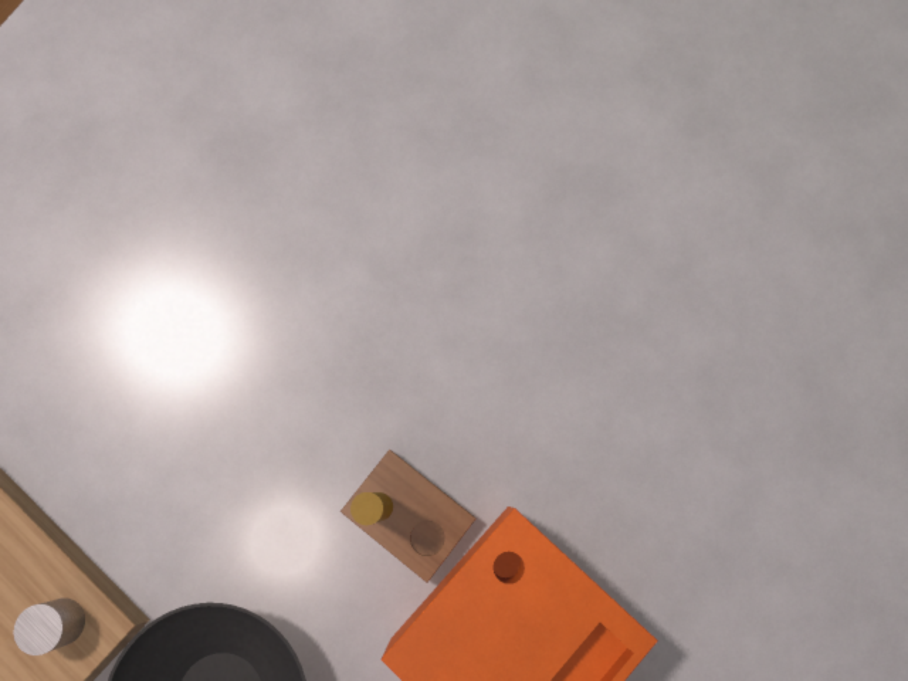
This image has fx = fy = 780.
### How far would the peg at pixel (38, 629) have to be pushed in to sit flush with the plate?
2.6 cm

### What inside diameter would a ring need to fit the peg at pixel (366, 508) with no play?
1.6 cm

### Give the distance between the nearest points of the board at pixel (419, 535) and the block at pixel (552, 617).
0.6 cm

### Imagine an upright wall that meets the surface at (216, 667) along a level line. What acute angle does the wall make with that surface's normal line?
0°

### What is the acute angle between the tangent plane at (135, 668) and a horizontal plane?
46°

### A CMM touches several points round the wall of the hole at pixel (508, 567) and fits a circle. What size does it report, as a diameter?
1.6 cm

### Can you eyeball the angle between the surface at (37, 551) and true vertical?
90°

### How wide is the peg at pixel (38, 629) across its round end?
2.6 cm

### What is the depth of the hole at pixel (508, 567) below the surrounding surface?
3.1 cm

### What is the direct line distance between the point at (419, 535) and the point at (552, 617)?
9.5 cm

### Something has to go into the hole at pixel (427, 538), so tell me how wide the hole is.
2.0 cm

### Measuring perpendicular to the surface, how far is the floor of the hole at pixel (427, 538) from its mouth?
0.4 cm

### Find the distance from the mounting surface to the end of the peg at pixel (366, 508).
6.1 cm

